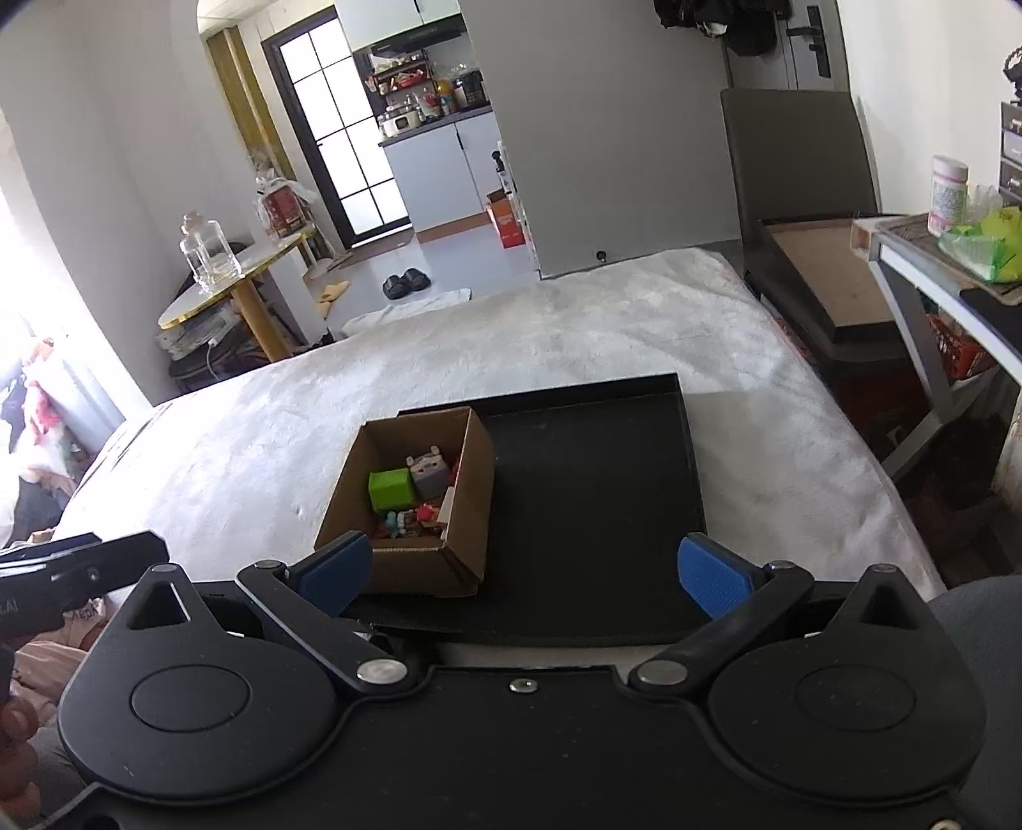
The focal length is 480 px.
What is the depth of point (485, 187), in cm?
277.7
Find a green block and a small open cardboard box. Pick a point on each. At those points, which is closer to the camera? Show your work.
Green block: pixel (389, 488), depth ≈ 54.1 cm
Small open cardboard box: pixel (469, 511), depth ≈ 48.0 cm
Depths: 48.0 < 54.1
Closer: small open cardboard box
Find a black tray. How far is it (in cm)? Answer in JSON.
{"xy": [588, 484], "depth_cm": 54.7}
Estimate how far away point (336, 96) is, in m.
2.67
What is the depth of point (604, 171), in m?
1.64
